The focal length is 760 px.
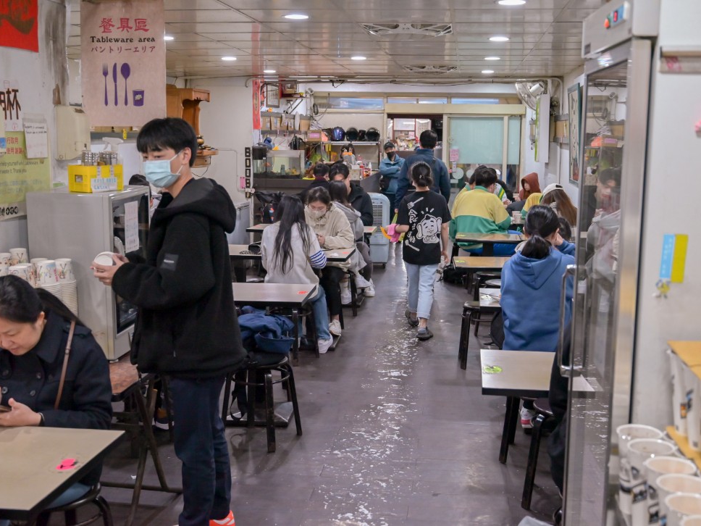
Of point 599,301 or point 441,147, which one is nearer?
point 599,301

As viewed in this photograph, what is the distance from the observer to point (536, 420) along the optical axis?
12.1 ft

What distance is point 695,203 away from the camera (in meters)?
1.89

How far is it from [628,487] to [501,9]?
4.35m

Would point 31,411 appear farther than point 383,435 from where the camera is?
No

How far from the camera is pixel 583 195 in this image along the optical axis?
97.0 inches

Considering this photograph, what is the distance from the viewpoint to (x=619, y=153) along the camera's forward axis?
2043 millimetres

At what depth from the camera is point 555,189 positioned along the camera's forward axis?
664cm

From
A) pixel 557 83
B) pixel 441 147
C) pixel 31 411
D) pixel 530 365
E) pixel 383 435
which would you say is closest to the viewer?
pixel 31 411

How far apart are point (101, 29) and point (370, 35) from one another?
130 inches

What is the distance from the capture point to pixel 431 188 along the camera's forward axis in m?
8.29

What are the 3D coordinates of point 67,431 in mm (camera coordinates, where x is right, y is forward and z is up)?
(-935, 2548, -557)

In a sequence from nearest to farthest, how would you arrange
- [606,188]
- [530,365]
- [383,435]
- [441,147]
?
1. [606,188]
2. [530,365]
3. [383,435]
4. [441,147]

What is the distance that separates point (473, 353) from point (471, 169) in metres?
9.68

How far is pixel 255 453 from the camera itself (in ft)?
14.3

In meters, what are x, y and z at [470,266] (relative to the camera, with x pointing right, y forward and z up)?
(1.01, 6.45, -0.03)

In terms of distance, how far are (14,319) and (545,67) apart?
347 inches

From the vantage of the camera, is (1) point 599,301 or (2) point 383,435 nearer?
(1) point 599,301

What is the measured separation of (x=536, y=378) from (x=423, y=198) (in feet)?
10.9

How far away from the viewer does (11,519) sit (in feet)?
6.73

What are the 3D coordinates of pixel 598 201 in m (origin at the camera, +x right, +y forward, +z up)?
(0.76, 2.32, 0.19)

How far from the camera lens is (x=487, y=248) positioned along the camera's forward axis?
814 centimetres

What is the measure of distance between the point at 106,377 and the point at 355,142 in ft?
42.3
